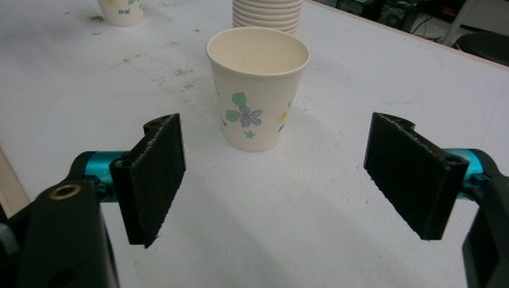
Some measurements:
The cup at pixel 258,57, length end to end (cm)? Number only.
9.2
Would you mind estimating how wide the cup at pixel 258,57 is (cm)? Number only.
5.9
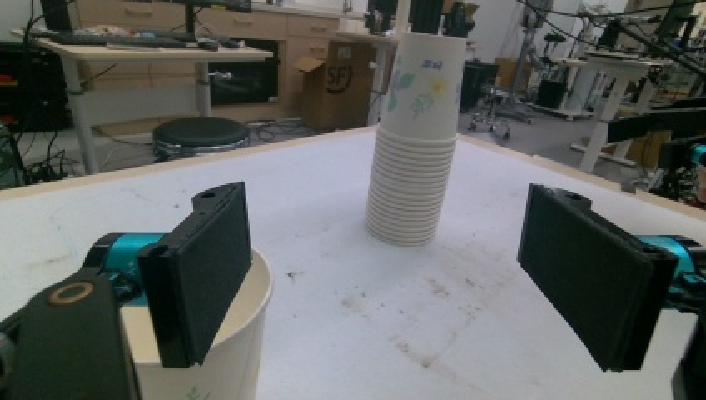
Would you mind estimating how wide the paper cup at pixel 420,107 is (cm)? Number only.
5.6
